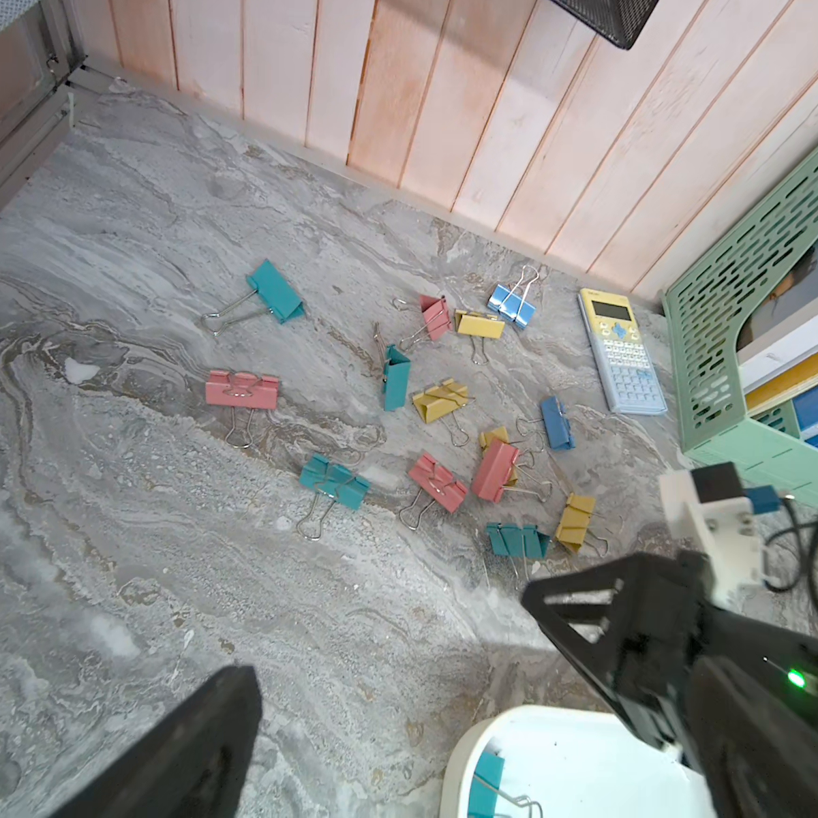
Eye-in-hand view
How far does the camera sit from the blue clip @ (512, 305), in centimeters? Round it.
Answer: 52 centimeters
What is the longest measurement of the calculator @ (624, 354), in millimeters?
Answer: 161 millimeters
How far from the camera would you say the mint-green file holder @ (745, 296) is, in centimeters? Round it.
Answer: 53 centimeters
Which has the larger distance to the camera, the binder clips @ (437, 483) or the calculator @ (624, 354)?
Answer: The calculator
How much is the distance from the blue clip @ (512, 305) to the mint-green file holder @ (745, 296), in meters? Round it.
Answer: 0.27 meters
